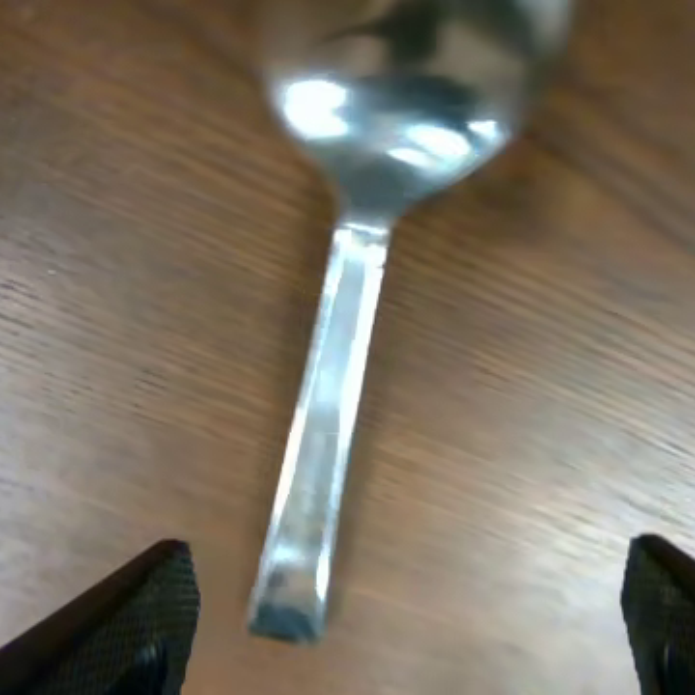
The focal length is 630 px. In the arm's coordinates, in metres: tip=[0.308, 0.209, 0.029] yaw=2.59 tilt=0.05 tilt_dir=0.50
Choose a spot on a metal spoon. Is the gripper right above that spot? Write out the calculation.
Metal spoon: pixel (402, 76)
Spot straight below the gripper: (416, 422)
Gap right in the image ≈ -0.002 m
Gap up in the image ≈ 0.067 m
Image right, in the arm's axes = (cos(yaw), sin(yaw)) = (cos(2.59), sin(2.59)) = (-0.852, 0.524)
Image up, in the arm's axes = (-sin(yaw), cos(yaw)) = (-0.524, -0.852)
Move = gap right × image right + gap up × image up = -0.002 × (-0.852, 0.524) + 0.067 × (-0.524, -0.852) = (-0.033, -0.058) m
Goal = tip + move = (0.308, 0.209) + (-0.033, -0.058) = (0.275, 0.151) m
Distance to move = √((-0.033)² + (-0.058)²) = 0.067 m
Lined up (within 0.02 m)? 0.067 ≥ 0.02, so no
